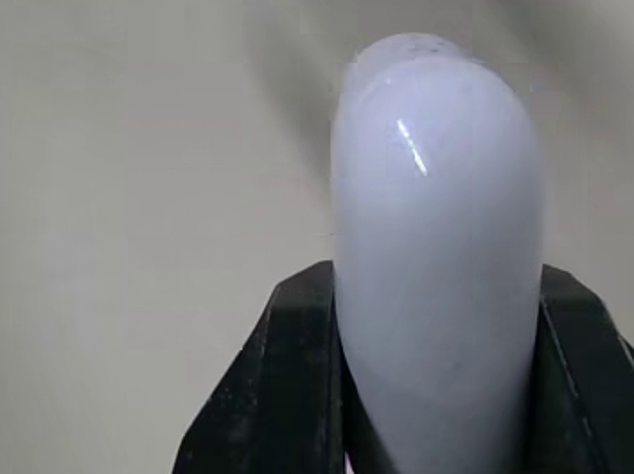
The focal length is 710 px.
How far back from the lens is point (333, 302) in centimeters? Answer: 7.6 centimeters
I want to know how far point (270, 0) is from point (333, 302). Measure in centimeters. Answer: 19.9 centimeters
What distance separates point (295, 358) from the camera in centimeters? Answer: 6.8 centimeters
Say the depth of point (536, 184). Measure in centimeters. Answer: 6.6 centimeters
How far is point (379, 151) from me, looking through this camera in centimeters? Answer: 6.5 centimeters
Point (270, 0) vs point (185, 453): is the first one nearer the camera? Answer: nope
